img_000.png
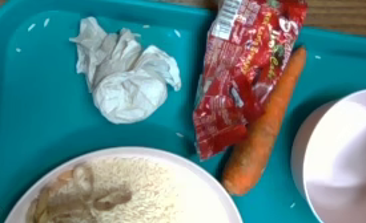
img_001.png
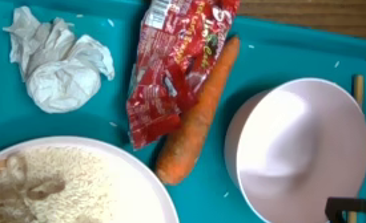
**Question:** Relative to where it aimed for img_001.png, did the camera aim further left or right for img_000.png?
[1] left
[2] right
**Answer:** [1]

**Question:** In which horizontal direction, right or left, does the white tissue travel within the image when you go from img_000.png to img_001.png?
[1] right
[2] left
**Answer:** [2]

